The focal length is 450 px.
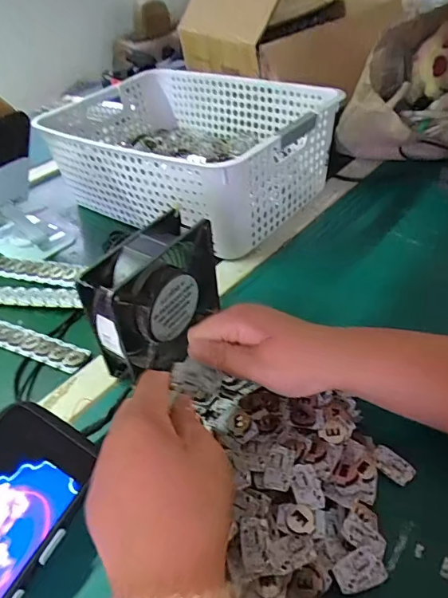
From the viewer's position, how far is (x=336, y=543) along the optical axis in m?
0.285

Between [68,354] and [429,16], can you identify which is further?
[429,16]

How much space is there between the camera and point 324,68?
0.829 metres

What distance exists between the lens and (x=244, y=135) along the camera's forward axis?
2.346 feet

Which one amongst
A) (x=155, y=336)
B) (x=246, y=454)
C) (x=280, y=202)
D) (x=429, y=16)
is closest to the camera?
(x=246, y=454)

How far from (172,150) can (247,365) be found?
1.541 ft

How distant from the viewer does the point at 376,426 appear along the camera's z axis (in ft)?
1.131

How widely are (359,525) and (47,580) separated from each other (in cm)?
19.9

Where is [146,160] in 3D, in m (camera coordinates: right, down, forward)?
(-0.085, -0.152, 0.491)

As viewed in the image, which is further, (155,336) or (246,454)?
(155,336)

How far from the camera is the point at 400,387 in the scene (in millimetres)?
304

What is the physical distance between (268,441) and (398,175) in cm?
48.1

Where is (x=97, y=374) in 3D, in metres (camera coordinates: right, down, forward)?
(-0.117, 0.070, 0.415)

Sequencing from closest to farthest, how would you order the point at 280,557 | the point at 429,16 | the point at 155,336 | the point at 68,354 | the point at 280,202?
the point at 280,557 < the point at 155,336 < the point at 68,354 < the point at 280,202 < the point at 429,16

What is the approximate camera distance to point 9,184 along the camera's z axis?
60.6 cm

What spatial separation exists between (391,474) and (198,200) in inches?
12.65

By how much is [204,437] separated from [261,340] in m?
0.080

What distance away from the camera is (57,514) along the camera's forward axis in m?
0.293

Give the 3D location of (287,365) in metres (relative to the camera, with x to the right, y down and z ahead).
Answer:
(0.043, 0.045, 0.300)

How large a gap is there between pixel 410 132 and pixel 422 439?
1.381 ft

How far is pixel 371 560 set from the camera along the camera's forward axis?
278 millimetres

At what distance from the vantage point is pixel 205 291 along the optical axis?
0.429 m

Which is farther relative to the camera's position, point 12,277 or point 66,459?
point 12,277
